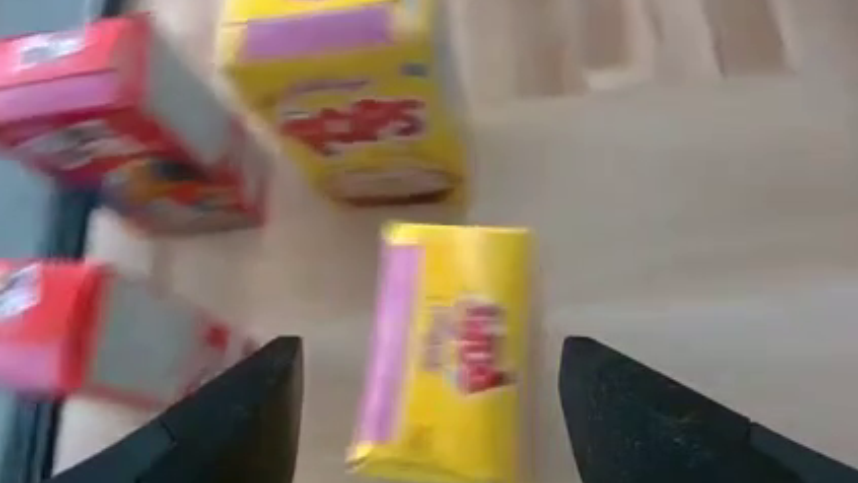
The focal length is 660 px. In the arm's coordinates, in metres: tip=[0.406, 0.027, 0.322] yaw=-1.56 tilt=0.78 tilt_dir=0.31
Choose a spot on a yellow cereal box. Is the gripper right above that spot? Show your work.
Yellow cereal box: at (439, 425)
Where the gripper would land: (493, 423)
Gap right in the picture: about -0.013 m
Gap up in the picture: about -0.001 m
Picture right, in the arm's axes = (cos(yaw), sin(yaw)) = (cos(-1.56), sin(-1.56)) = (0.011, -1.000)
Picture up, in the arm's axes = (-sin(yaw), cos(yaw)) = (1.000, 0.011)
Move = gap right * picture right + gap up * picture up = -0.013 * (0.011, -1.000) + (-0.001) * (1.000, 0.011) = (-0.001, 0.013) m
New position = tip + move = (0.406, 0.027) + (-0.001, 0.013) = (0.405, 0.040) m
Distance to move = sqrt((-0.001)^2 + 0.013^2) = 0.013 m
Lined up (within 0.02 m)? 0.013 < 0.02, so yes
